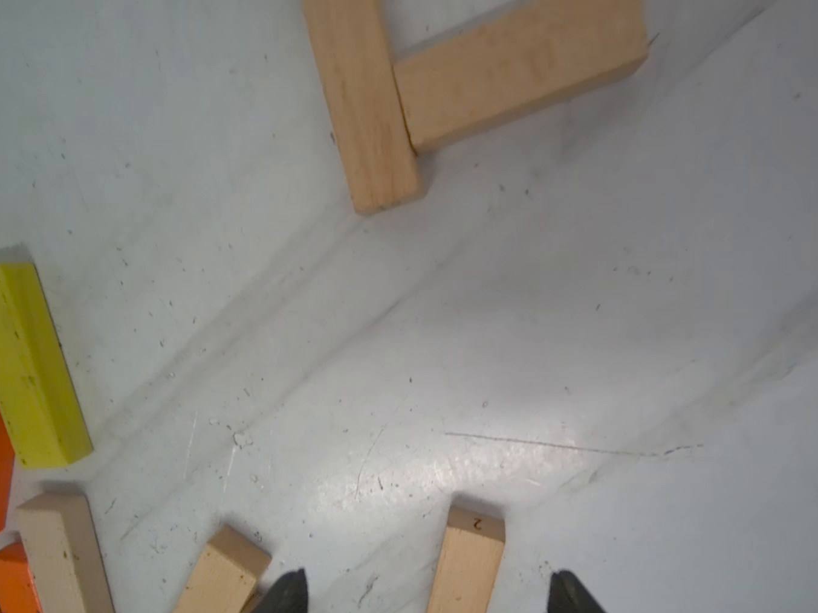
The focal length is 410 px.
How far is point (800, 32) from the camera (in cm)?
12.4
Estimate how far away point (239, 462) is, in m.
0.191
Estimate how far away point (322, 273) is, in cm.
16.5
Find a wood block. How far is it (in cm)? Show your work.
Pixel: (465, 572)
Edge pixels: (432, 592), (488, 605)
Apparent size = sqrt((488 - 432)**2 + (605 - 592)**2) = 57 px
True size ~ 2.4 cm
Depth = focal length * true size / apparent size = 410 * 2.4 / 57 = 17.3 cm
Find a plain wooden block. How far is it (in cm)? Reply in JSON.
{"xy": [54, 519], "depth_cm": 20.0}
